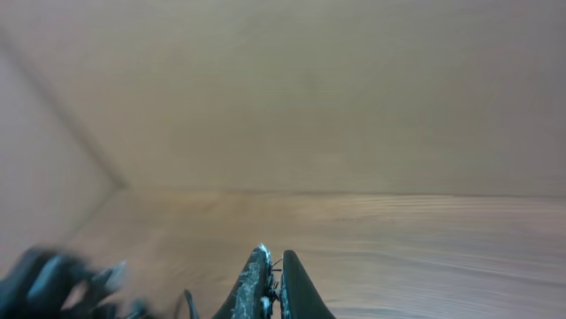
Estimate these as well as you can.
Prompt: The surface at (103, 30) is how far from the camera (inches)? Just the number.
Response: 26.0

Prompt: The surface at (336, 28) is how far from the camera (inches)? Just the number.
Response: 18.3

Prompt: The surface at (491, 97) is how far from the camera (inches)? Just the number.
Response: 17.4

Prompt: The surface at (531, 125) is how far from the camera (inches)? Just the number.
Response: 17.6

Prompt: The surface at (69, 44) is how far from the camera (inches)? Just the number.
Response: 29.0

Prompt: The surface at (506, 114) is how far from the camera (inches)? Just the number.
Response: 17.8

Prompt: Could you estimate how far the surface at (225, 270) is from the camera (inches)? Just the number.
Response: 25.1

